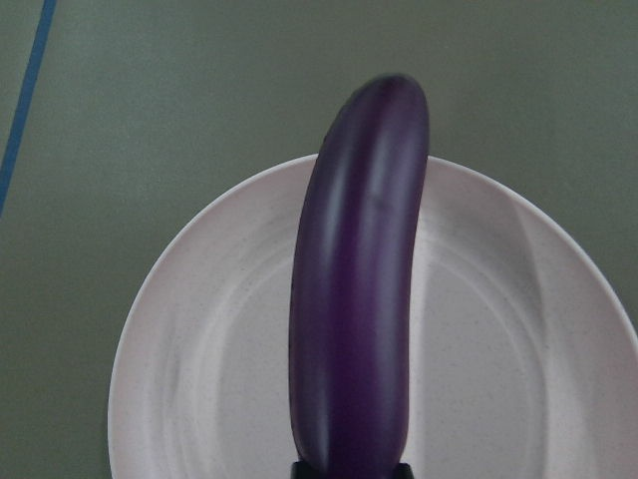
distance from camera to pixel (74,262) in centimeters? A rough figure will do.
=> 27 centimeters
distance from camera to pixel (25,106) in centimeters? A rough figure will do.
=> 30 centimeters
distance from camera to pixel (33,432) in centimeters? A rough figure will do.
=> 25 centimeters
